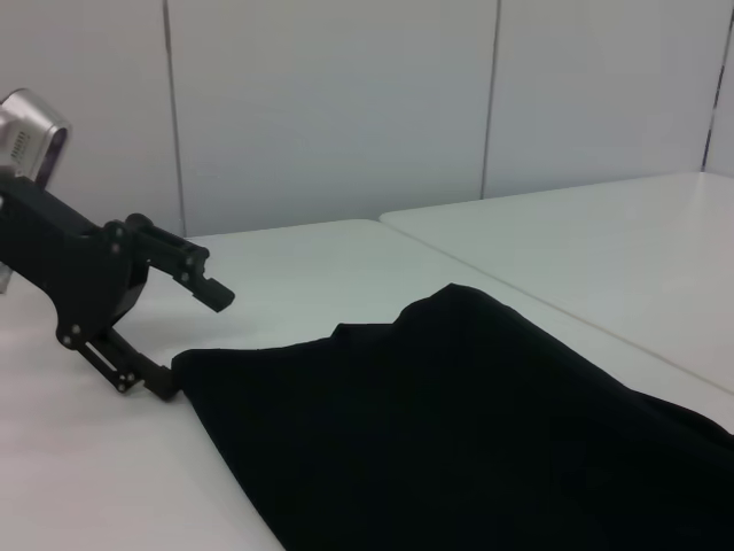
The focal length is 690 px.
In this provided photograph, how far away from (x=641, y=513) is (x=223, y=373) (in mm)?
260

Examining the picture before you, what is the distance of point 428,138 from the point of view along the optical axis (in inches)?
35.10

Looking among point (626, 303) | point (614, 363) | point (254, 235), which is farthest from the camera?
point (254, 235)

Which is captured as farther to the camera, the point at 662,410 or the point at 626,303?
the point at 626,303

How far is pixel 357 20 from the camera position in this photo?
31.45 inches

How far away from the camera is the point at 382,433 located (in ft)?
1.311

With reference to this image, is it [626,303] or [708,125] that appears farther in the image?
[708,125]

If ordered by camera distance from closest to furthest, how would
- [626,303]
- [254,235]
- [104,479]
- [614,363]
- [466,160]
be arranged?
[104,479]
[614,363]
[626,303]
[254,235]
[466,160]

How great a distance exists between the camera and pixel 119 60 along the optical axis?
2.339 ft

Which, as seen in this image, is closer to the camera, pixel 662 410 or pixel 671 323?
pixel 662 410

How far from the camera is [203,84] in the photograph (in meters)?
0.755

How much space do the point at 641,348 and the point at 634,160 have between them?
2.032 feet

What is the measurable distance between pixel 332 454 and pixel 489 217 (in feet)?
1.715

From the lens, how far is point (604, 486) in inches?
13.98

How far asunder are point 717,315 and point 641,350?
0.110 meters

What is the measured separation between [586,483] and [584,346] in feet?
0.551

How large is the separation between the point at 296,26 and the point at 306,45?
2.2 cm

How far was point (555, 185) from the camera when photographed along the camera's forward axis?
1003 mm

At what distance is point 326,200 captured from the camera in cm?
86.2

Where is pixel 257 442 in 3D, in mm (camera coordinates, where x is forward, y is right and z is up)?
(388, -65, -92)

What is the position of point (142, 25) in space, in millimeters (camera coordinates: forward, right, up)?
(711, -234, 255)

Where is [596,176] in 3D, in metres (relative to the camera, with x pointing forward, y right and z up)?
(1.030, 0.329, 0.149)

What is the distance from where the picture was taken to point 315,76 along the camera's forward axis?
2.631 feet
